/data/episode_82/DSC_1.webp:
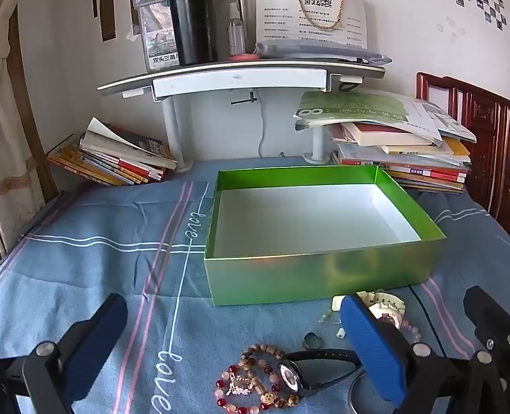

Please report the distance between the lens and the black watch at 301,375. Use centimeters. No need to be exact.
17

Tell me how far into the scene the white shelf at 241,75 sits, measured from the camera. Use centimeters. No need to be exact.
33

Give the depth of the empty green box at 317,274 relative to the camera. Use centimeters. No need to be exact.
25

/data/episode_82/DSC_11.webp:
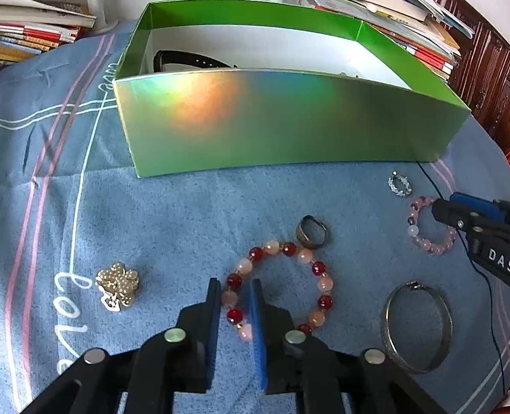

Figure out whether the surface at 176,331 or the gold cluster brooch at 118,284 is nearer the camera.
surface at 176,331

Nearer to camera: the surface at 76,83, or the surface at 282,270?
surface at 282,270

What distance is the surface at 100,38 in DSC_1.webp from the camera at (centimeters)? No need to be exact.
49

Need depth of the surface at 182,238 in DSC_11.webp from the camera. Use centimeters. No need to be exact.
14

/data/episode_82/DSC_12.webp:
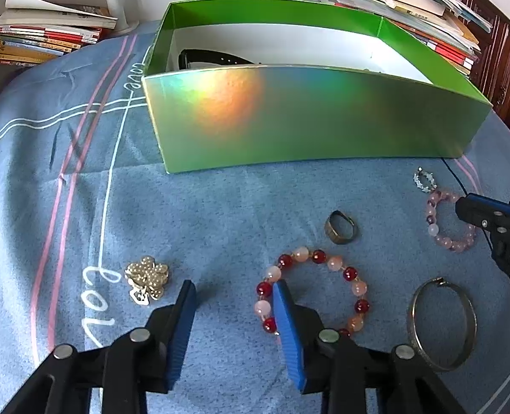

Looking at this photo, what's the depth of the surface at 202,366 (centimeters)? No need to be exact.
11

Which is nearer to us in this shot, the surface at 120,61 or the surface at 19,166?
surface at 19,166

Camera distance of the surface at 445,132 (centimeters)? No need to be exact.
17

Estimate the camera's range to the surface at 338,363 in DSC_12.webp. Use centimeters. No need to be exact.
6

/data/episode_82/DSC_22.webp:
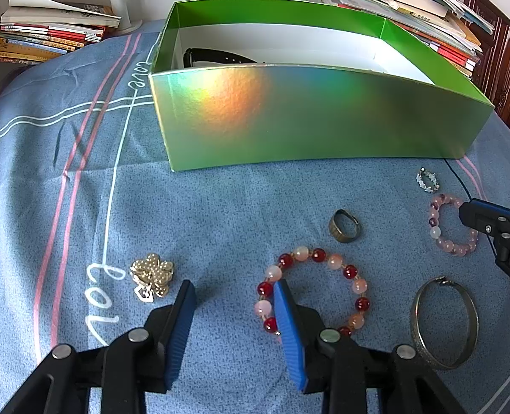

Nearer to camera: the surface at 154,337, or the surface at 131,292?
surface at 154,337

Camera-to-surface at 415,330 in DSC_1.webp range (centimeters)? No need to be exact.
22

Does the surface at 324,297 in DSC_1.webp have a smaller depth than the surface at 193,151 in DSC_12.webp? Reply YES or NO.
NO.

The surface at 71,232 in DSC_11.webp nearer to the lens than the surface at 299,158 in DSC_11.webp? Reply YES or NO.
YES.

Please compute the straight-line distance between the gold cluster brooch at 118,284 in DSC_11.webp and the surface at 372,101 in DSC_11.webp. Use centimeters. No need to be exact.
18

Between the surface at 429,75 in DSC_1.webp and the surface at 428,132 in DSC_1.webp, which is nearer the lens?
surface at 428,132 in DSC_1.webp

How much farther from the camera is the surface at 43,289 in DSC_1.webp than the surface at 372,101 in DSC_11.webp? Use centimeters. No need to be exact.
14

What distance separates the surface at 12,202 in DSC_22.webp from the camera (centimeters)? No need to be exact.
14

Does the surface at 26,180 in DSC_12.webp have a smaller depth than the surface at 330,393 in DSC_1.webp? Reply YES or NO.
YES.

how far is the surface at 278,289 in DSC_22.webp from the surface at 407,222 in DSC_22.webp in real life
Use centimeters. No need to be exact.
11

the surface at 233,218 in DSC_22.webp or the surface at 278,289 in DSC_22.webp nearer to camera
surface at 278,289 in DSC_22.webp

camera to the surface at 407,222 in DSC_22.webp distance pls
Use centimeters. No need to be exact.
16

